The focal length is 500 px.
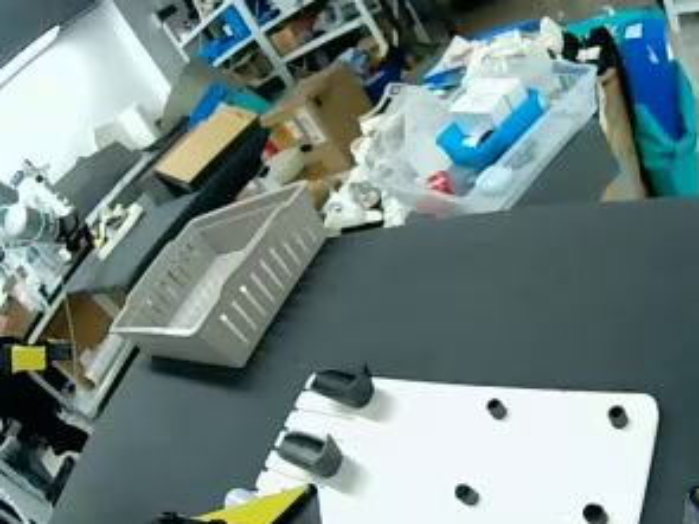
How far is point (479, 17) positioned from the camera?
415.6cm

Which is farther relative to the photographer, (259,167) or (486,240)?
(259,167)

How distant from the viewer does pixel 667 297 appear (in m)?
0.289

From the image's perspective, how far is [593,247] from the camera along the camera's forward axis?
366 millimetres

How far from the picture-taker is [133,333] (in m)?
0.666

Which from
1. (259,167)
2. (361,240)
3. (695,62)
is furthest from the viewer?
(695,62)

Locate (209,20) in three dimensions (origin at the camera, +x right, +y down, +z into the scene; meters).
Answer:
(-1.428, -2.192, 4.149)

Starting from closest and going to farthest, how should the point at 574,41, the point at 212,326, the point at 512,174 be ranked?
the point at 212,326 → the point at 512,174 → the point at 574,41

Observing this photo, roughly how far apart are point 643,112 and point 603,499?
3.885ft

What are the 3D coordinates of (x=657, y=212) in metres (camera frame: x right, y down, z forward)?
(0.247, -0.046, 0.351)

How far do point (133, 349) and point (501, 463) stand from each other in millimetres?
3268

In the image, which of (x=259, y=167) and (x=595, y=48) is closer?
(x=595, y=48)

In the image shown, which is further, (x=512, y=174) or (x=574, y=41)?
(x=574, y=41)

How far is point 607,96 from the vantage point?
98.8 cm

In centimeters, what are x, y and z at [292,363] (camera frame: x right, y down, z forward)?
(-6.0, 10.1, 50.2)

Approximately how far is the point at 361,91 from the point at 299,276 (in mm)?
2744

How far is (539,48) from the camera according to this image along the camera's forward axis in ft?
3.063

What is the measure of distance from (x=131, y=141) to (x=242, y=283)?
4.572 metres

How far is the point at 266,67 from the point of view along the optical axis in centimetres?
426.9

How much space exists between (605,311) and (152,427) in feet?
1.846

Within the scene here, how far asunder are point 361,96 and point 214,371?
2.800 m

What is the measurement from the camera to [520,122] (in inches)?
30.35

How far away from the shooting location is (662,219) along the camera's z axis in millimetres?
342
